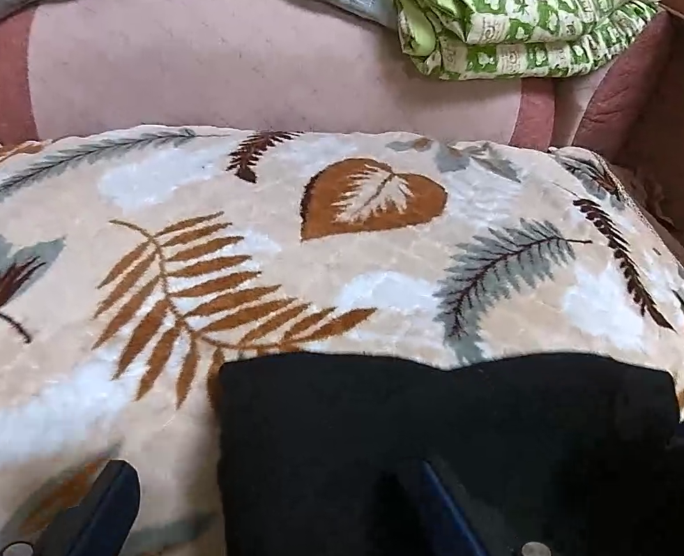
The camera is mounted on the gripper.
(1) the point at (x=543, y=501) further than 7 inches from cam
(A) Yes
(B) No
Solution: (B)
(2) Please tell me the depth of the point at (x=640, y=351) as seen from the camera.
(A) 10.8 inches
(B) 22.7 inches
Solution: (A)
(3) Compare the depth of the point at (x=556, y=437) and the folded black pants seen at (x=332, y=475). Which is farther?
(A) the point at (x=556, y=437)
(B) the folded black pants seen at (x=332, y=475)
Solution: (A)
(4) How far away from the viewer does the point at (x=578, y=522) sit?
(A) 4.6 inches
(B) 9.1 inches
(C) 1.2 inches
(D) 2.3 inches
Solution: (A)
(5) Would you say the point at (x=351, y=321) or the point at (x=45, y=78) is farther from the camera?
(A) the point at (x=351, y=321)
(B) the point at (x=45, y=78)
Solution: (B)
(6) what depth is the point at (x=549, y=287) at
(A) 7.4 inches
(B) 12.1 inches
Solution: (B)
